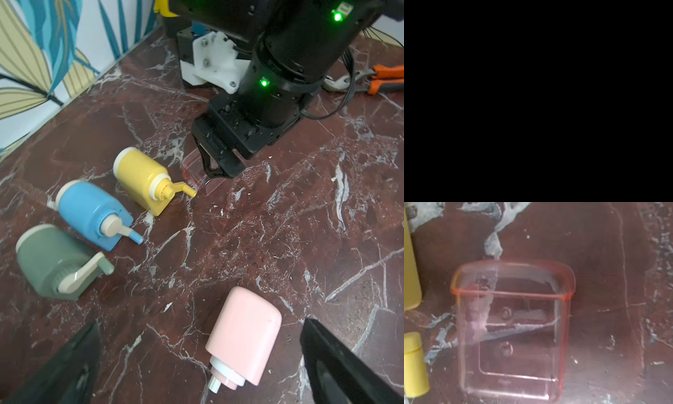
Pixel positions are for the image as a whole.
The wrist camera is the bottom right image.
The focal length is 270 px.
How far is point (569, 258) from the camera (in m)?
0.138
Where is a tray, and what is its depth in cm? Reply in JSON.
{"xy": [513, 332], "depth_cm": 14.8}
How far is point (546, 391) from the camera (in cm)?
15.0
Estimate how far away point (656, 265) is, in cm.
13.2
